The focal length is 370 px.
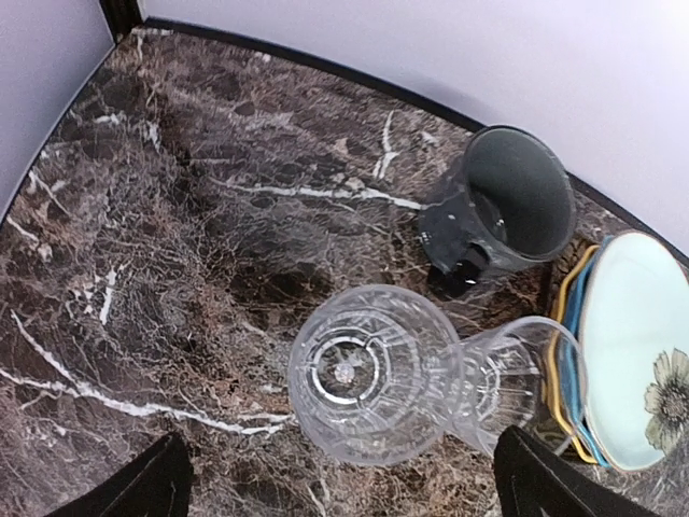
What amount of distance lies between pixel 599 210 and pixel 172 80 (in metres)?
0.440

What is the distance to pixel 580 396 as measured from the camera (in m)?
0.191

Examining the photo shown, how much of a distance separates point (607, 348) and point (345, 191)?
232 mm

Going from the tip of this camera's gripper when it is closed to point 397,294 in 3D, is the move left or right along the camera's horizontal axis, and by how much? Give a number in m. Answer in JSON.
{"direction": "right", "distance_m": 0.027}

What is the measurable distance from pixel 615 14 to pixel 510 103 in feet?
0.452

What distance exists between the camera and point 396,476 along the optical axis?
0.749ft

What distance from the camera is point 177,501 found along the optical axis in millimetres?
80

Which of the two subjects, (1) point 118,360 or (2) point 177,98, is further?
(2) point 177,98

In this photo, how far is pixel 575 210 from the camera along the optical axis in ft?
0.677

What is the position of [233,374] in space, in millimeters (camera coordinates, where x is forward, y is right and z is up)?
(231, -68, -76)

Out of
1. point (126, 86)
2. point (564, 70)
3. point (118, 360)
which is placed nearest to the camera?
point (118, 360)

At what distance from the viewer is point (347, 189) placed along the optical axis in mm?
278

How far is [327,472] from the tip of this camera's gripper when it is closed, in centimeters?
15.9

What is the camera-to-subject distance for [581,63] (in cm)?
22.6

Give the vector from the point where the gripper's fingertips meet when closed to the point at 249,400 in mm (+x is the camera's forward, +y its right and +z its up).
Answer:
(136, -59, -38)

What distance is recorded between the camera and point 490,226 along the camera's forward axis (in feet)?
0.921

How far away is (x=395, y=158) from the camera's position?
0.292m

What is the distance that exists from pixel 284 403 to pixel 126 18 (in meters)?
0.420

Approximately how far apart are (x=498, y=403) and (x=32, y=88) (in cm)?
49.5

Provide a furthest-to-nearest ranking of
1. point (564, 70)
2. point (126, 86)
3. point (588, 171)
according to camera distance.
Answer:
point (588, 171)
point (126, 86)
point (564, 70)

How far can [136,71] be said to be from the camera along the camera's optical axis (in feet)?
0.912

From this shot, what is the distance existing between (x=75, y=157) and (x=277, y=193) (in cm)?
17.9

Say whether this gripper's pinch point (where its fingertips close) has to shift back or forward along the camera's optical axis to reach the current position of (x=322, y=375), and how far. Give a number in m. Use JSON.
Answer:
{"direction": "forward", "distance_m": 0.147}

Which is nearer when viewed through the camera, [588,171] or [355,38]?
[355,38]

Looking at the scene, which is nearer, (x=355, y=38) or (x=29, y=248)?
(x=29, y=248)

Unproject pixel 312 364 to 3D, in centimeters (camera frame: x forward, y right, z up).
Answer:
(23.8, -1.5, -6.9)

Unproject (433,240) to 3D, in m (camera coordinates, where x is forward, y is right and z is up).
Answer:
(0.249, 0.068, 0.013)
